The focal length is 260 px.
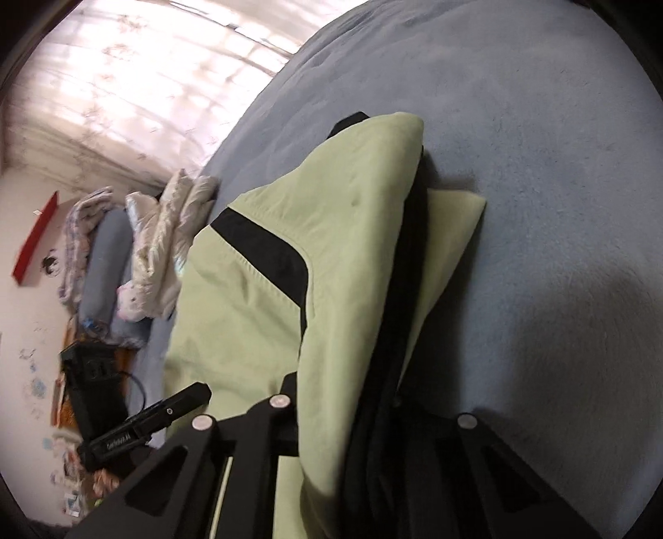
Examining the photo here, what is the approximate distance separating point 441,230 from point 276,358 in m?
0.110

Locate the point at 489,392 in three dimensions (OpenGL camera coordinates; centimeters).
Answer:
(5.3, -3.6, -6.9)

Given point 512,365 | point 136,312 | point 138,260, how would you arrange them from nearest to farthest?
point 512,365
point 138,260
point 136,312

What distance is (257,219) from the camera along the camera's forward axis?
0.182 meters

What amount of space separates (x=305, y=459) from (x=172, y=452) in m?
0.041

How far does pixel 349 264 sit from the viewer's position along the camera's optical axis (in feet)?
0.280

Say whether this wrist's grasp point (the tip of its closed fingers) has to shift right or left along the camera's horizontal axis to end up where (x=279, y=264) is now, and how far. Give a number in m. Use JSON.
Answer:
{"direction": "left", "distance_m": 0.033}

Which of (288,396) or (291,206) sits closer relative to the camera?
(288,396)

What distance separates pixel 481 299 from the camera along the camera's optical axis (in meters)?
0.083

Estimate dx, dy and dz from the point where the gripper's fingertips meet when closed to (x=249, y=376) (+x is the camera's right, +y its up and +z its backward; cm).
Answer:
(-5.4, -2.2, -1.9)

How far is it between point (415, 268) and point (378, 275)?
0.022 m

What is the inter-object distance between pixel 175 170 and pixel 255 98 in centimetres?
67.7

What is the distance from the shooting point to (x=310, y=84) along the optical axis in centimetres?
34.5

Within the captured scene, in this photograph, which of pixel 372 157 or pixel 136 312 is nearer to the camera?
pixel 372 157

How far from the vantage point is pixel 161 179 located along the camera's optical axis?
1193 mm

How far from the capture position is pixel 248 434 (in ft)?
0.209

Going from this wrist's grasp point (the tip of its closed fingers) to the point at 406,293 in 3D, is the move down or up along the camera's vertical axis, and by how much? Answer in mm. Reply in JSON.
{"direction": "up", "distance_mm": 33}

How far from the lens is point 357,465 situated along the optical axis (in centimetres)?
6.1

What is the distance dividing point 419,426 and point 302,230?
117mm

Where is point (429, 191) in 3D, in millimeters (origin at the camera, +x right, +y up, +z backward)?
(47, 46, -112)

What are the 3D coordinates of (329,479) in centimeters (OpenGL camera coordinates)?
(-0.1, -5.9, -6.1)

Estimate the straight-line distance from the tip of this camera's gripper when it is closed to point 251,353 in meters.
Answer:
0.059

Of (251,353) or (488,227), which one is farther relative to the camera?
(251,353)

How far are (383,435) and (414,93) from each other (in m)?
0.219

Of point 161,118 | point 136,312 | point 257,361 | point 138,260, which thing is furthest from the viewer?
point 161,118

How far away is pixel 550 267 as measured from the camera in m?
0.065

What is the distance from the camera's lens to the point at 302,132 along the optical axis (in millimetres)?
277
